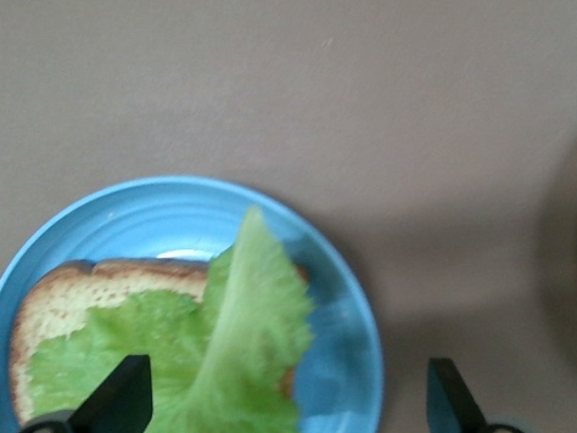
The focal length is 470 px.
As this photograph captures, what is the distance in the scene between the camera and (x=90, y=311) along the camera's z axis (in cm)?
21.7

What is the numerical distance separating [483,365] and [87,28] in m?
0.278

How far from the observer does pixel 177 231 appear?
249 mm

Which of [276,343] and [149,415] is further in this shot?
[276,343]

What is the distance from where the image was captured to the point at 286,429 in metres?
0.212

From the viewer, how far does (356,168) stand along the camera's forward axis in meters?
0.245

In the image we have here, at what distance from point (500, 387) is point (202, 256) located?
172 mm

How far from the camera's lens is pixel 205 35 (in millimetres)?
250

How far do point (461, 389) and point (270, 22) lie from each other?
20.0 centimetres

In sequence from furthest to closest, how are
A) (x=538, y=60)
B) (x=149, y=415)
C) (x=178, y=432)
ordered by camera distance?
1. (x=538, y=60)
2. (x=178, y=432)
3. (x=149, y=415)

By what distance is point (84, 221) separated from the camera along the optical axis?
24.4cm

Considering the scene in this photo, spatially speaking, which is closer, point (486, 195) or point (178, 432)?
point (178, 432)

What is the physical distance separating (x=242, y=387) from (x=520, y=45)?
21.4 centimetres

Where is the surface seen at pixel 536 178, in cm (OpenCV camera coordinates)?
(12.9, -2.0, 23.4)

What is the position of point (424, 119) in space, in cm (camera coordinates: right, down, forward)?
(7.1, -5.1, 23.9)

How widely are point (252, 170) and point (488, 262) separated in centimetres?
13.3

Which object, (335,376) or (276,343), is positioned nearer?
(276,343)

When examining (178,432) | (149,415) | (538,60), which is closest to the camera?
(149,415)

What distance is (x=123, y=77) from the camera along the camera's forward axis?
0.256m

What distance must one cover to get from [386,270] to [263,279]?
76 millimetres

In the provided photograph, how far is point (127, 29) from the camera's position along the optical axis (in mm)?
255

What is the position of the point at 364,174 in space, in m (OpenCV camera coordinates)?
(0.040, -0.022, 0.245)

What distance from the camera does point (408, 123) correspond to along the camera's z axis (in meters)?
0.241
